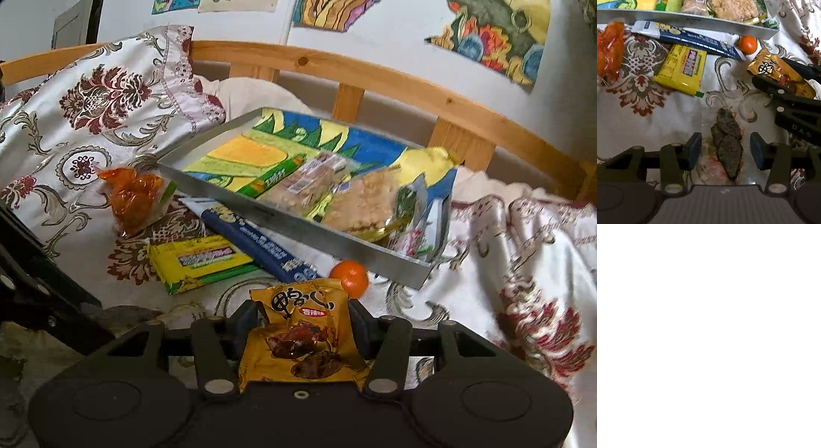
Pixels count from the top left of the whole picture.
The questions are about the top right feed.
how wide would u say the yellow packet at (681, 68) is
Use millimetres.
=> 50
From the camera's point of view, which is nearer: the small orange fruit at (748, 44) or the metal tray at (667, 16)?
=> metal tray
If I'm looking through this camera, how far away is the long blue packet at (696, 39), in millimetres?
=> 244
